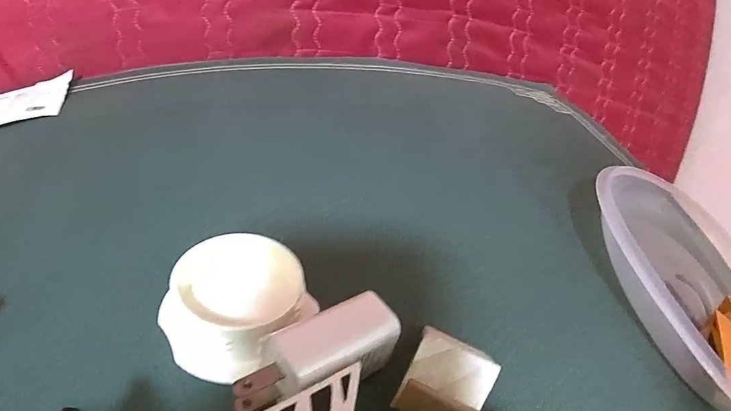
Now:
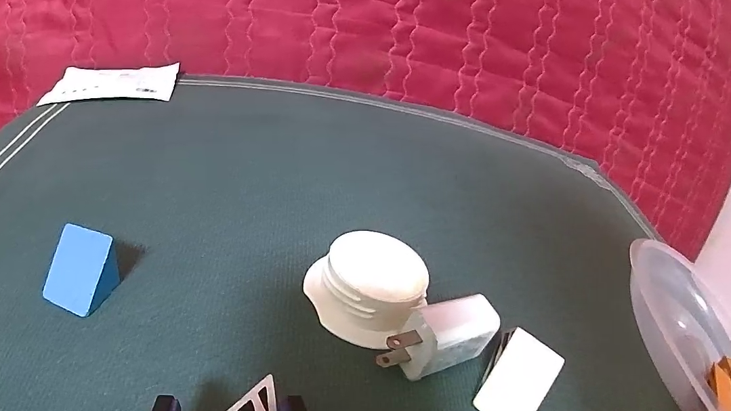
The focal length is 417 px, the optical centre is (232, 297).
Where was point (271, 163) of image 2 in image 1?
[148, 163]
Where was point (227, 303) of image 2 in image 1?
[76, 349]
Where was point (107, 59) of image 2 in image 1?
[3, 82]
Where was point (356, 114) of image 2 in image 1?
[259, 83]
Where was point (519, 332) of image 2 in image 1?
[429, 331]
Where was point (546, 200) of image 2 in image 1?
[490, 137]
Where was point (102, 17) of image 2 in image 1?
out of view
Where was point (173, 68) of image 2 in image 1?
[67, 76]
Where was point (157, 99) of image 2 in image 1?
[47, 115]
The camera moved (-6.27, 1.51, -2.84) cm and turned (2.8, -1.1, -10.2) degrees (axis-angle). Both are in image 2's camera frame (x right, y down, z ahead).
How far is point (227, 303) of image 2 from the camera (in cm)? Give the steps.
Same point in image 1: (76, 349)
Lens distortion: too large to triangulate
Depth ≈ 19.2 cm
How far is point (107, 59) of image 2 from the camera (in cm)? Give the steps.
Same point in image 1: (3, 82)
Lens distortion: too large to triangulate
Depth ≈ 44.7 cm
